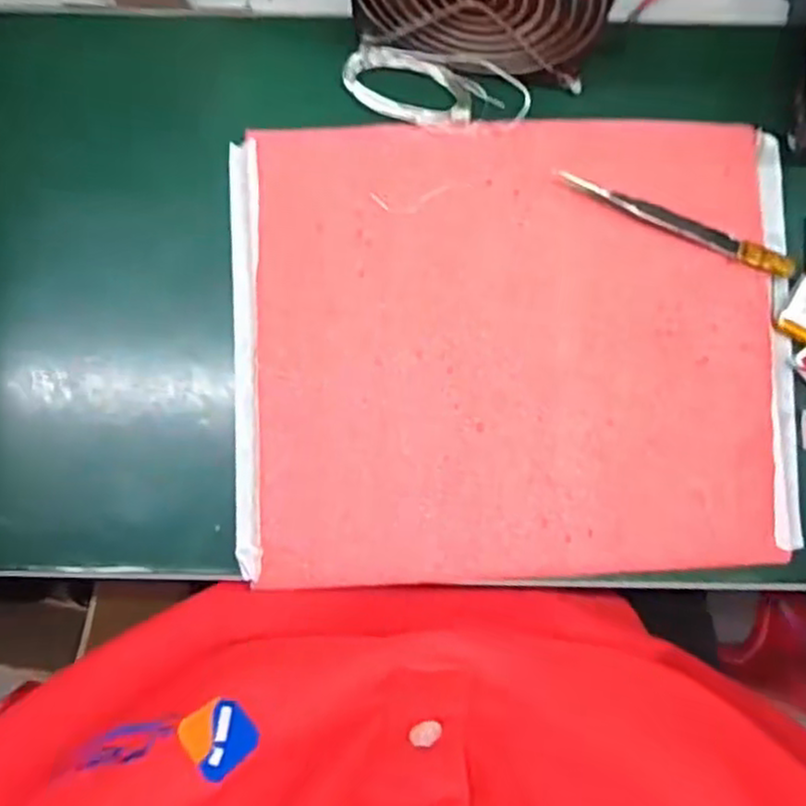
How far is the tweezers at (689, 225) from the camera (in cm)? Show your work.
Opposite edges: (560, 177), (795, 272)
Physical span parallel to the image plane ≈ 12.8 cm
Span in pixels = √((795 - 560)² + (272 - 177)²) = 253 px
Focal length ≈ 710 px
Distance = focal length × physical span / span in pixels = 710 × 12.8 / 253 = 35.9 cm
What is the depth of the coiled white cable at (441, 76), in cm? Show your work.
Opposite edges: (341, 78), (531, 97)
Physical span parallel to the image plane ≈ 9.8 cm
Span in pixels = √((531 - 341)² + (97 - 78)²) = 191 px
Distance = focal length × physical span / span in pixels = 710 × 9.8 / 191 = 36.4 cm
